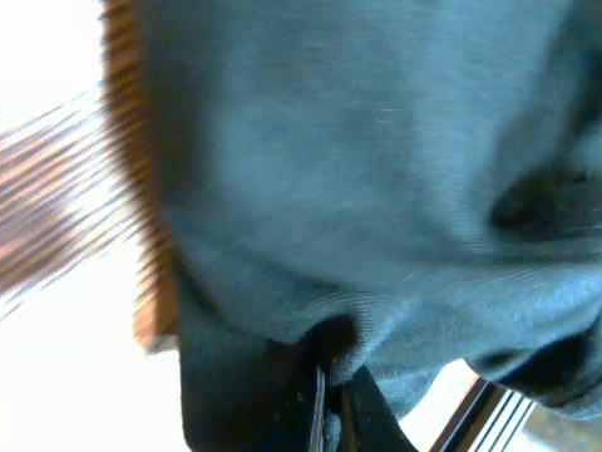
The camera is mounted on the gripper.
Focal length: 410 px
Which way should I jog the tool to line it up with the black garment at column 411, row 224, left or right?
right
In the end effector frame, what up/down move lines me up with the black garment? Measure in inches.
up: 0.4 inches
Along the tool's pointing axis, how far past the tip is the black garment? Measure in inches.
about 2.2 inches
